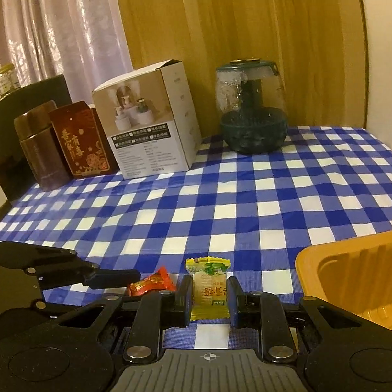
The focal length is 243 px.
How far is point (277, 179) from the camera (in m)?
0.340
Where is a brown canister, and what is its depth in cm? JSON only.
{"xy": [40, 145], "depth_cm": 41.4}
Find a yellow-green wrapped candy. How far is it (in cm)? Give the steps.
Position in the image: (209, 286)
Endpoints: (206, 256), (212, 318)
Size in the image = √((212 - 206)² + (318 - 256)²) = 62 px
Physical size ≈ 3.8 cm
Depth = focal length × physical size / size in the image = 243 × 3.8 / 62 = 14.9 cm
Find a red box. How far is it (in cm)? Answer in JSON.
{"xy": [82, 142], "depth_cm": 42.2}
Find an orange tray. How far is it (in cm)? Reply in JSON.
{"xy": [381, 269], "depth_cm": 14.4}
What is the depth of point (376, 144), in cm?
38.5
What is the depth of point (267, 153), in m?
0.408
